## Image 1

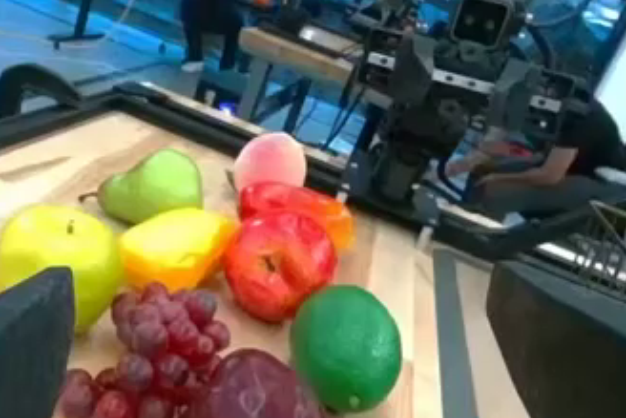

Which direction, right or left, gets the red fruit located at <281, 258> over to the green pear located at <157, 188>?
Left
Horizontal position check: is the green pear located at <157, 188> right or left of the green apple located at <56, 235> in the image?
Right
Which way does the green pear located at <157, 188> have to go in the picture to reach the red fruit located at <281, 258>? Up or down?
Down
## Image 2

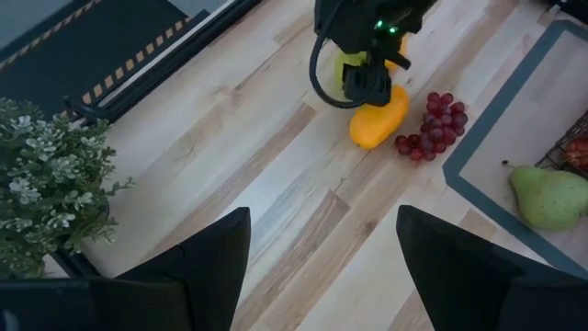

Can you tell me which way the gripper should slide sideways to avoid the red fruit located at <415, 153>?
Left
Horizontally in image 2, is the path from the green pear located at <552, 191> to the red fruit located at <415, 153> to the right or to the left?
Left
